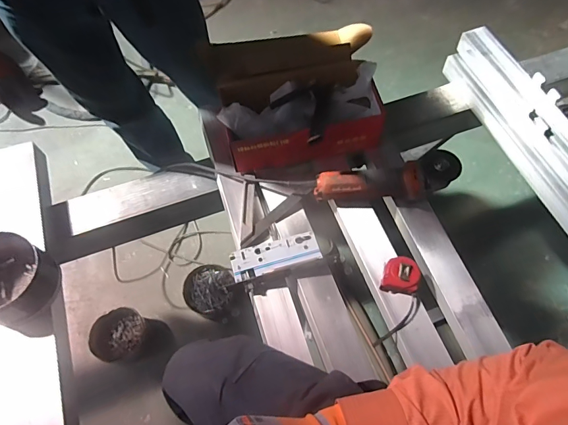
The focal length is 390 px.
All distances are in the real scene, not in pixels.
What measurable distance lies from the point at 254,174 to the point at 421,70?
1.197 meters

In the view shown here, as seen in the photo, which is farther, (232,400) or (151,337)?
(151,337)

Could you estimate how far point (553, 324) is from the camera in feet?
4.169

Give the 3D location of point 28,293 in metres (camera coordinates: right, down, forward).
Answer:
(-0.458, 0.150, 0.716)

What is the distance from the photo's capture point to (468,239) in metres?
1.410

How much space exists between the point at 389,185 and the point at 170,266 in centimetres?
90.9

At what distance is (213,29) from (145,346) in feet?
5.331

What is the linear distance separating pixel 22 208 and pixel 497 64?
1220mm

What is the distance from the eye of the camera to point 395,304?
0.714 metres

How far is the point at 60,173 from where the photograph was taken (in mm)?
1775

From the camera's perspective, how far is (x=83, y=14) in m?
0.969

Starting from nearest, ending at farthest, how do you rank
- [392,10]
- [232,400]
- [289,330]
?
[232,400], [289,330], [392,10]

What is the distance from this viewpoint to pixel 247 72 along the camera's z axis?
3.177ft

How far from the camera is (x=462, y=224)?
1422 mm

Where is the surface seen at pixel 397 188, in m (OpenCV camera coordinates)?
(0.242, -0.048, 0.807)

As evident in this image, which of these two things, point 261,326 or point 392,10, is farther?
point 392,10

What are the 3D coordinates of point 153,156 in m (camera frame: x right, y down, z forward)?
(-0.442, -0.184, 1.395)

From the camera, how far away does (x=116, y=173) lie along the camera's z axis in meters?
1.705

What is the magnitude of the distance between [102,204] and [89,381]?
0.632 metres

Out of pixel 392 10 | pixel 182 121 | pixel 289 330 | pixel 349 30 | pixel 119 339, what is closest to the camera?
pixel 289 330

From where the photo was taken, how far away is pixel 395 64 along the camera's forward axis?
1.841m

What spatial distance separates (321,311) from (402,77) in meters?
1.421

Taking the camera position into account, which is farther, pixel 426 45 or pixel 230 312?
pixel 426 45
